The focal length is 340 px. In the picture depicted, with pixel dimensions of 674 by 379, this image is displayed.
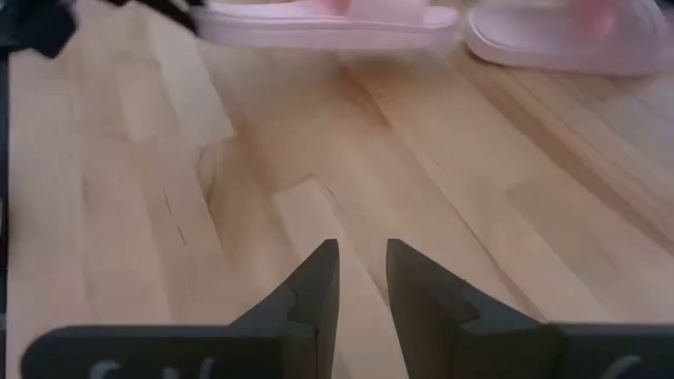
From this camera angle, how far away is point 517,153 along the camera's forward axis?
1.056ft

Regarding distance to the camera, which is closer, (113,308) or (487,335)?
(487,335)

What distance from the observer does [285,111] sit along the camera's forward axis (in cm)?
34.9

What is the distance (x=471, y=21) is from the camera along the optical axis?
39.7 centimetres

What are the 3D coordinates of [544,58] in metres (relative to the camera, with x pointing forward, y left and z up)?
(0.379, -0.237, 0.149)

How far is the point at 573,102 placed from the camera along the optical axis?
0.361 meters

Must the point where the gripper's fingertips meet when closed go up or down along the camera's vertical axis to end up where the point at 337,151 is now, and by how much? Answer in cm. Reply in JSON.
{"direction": "up", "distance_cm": 5.6}

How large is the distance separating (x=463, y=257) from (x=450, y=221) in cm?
3.2

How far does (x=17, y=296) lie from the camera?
0.244 meters

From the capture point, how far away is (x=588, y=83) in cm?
37.8

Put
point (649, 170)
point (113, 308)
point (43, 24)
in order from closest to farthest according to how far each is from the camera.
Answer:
point (43, 24) → point (113, 308) → point (649, 170)

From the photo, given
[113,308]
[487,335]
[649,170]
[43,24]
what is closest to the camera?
[487,335]

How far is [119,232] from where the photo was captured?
272mm

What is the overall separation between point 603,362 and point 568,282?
0.268 m

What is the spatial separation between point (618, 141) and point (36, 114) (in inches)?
23.02

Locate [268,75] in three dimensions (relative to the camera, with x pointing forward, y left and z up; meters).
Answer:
(0.379, 0.073, 0.129)

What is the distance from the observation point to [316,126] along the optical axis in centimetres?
33.7

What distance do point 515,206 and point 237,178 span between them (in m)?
0.242

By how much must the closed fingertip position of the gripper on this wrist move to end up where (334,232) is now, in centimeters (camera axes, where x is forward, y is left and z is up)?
(16.5, 1.0, -1.4)

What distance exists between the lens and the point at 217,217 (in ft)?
0.921

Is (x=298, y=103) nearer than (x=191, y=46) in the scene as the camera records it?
Yes

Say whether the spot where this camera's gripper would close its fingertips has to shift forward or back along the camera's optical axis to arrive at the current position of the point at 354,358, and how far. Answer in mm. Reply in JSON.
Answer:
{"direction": "forward", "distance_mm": 115}

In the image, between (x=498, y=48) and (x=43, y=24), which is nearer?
(x=43, y=24)

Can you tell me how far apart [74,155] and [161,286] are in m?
0.169

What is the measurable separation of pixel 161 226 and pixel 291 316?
254 millimetres

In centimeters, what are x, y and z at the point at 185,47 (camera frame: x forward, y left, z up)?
(40.6, 17.8, 17.2)

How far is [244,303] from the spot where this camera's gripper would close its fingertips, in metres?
0.165
